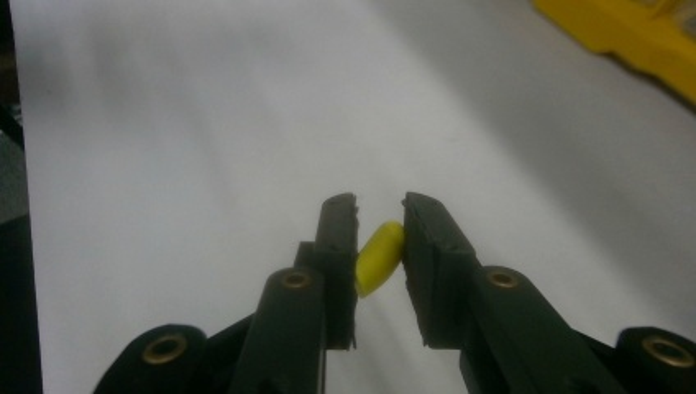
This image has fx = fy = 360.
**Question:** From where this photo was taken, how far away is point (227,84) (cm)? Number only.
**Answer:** 20.0

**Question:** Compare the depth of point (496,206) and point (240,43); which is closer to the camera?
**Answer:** point (496,206)

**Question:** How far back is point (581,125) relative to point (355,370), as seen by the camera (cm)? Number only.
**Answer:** 4.6

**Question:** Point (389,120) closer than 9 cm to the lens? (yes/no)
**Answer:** no

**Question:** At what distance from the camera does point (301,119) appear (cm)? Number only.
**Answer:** 18.6

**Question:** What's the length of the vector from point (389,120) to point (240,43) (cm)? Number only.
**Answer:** 10.7

